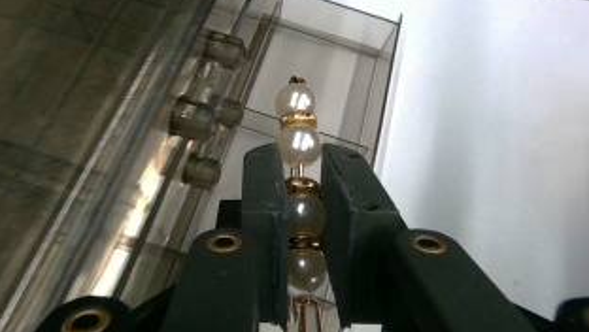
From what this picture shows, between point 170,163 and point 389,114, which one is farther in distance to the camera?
point 389,114

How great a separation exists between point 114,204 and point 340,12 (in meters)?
0.167

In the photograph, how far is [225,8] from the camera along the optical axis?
12.1 cm

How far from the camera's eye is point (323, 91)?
218 mm

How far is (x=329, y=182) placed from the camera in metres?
0.092

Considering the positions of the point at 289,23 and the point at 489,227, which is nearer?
the point at 489,227

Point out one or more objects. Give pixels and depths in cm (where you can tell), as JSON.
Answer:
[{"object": "smoky clear drawer box", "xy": [36, 85]}, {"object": "open drawer", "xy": [336, 59], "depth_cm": 22.9}, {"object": "pearl earring", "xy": [299, 148], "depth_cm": 9.6}, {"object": "white counter", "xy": [527, 116], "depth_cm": 23.4}]

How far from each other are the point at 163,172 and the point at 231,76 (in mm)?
34

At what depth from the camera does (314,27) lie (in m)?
0.227

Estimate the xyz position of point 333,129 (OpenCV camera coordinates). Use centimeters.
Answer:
(1.9, -1.9, 21.0)

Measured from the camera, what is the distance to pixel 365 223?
76 millimetres

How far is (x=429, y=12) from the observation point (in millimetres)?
256

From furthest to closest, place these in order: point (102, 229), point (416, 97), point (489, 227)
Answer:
point (416, 97), point (489, 227), point (102, 229)

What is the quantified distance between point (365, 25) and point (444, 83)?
0.190 ft

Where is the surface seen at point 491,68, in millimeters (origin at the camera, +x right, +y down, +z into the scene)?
(114, -57, 244)

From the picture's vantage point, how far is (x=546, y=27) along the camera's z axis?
0.866 feet

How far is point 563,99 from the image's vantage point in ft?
0.794
